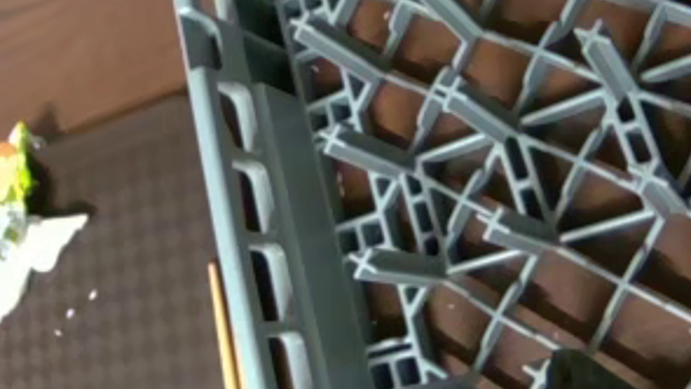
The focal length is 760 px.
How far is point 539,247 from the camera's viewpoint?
33.8 centimetres

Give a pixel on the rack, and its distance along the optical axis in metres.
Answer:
[464,190], 0.358 metres

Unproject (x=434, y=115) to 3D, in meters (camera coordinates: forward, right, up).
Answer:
(0.377, 0.042, 0.039)

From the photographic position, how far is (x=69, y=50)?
0.520 meters

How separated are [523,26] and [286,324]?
0.178 meters

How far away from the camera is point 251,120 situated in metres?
0.357

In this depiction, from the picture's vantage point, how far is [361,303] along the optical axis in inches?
15.10

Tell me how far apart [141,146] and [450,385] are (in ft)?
0.808

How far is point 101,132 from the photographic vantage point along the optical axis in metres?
0.484

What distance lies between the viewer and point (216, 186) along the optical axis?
1.058ft

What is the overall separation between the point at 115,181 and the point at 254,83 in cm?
15.4

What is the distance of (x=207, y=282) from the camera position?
17.16 inches

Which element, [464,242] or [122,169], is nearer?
[464,242]

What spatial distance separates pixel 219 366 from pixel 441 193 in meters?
0.161

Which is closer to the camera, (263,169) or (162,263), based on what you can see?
(263,169)

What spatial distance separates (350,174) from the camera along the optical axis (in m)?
0.401

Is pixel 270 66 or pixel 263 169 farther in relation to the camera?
pixel 270 66

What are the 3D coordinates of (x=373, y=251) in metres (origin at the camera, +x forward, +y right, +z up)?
(0.345, 0.011, -0.025)
